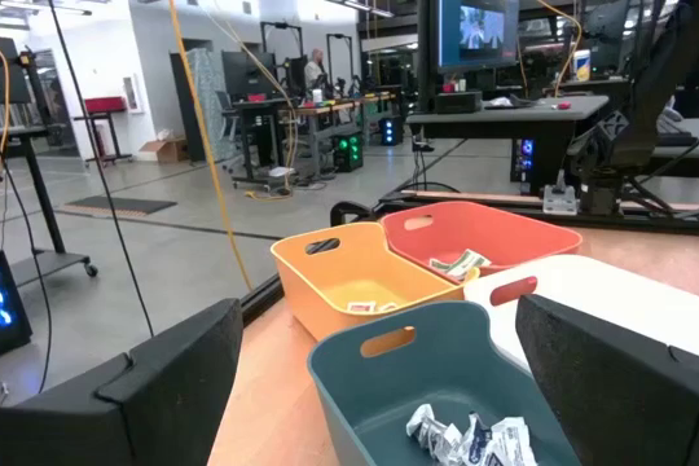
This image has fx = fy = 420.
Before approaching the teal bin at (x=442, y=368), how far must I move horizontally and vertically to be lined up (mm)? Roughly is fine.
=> Go 74 millimeters to the right and 159 millimeters down.
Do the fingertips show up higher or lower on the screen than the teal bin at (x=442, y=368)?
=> The fingertips are higher in the 2D image.
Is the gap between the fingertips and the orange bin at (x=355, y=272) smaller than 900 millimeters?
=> Yep.
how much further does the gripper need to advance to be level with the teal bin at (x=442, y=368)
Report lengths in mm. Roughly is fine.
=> 186 millimeters.
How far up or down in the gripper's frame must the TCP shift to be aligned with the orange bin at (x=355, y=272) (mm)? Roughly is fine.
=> The gripper's vertical error to the orange bin at (x=355, y=272), expressed in its own frame, is 167 millimeters down.
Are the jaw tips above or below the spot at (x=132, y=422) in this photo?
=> The jaw tips appear above the spot at (x=132, y=422) in the photo.
